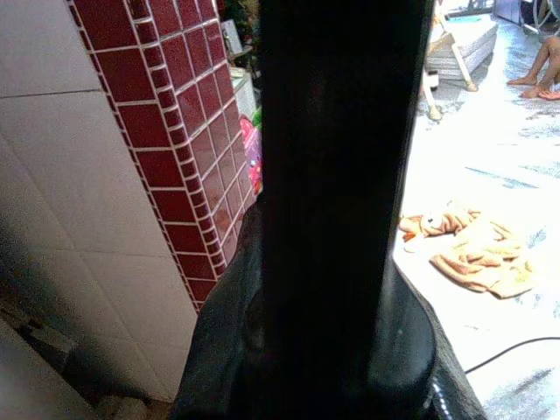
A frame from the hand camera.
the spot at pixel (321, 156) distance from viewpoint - 5.1 centimetres
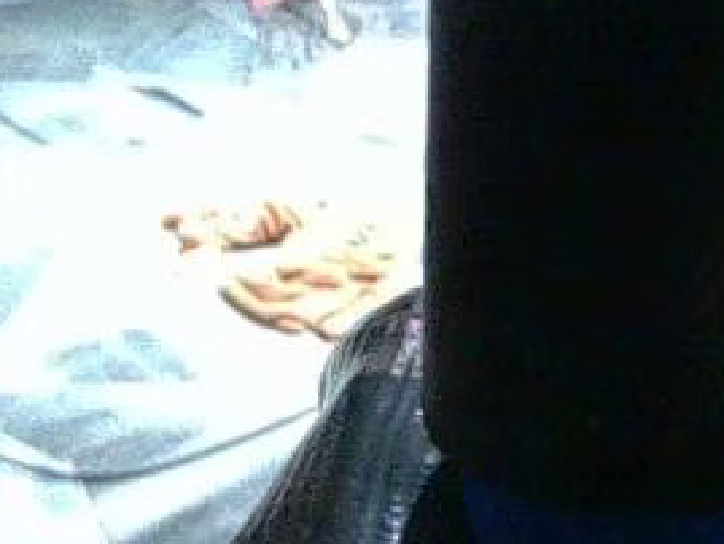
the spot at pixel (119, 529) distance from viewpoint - 122.5 centimetres
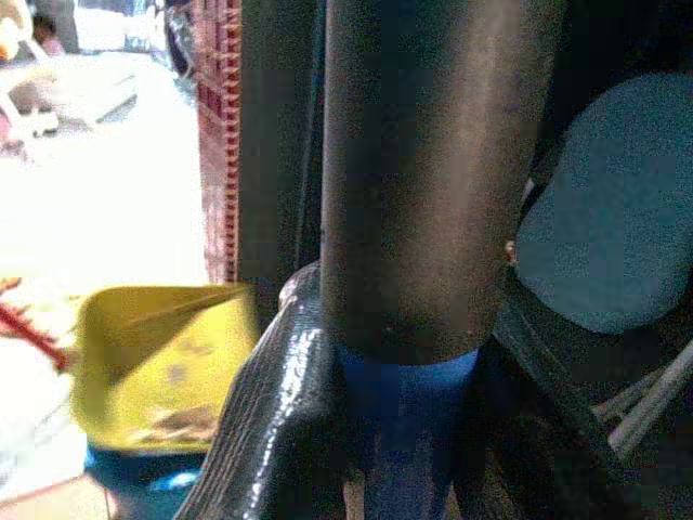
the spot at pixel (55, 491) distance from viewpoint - 84.3 centimetres
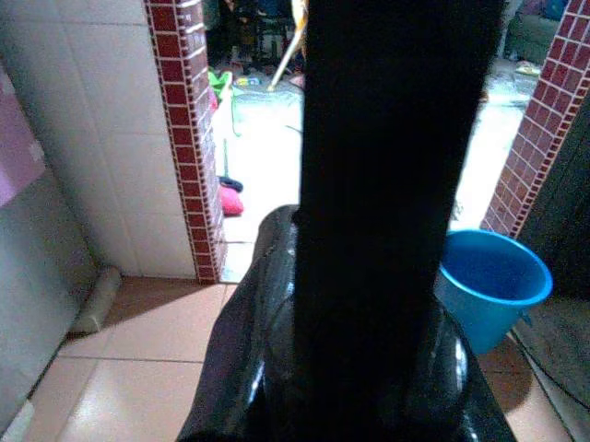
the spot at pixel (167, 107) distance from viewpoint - 85.1 centimetres
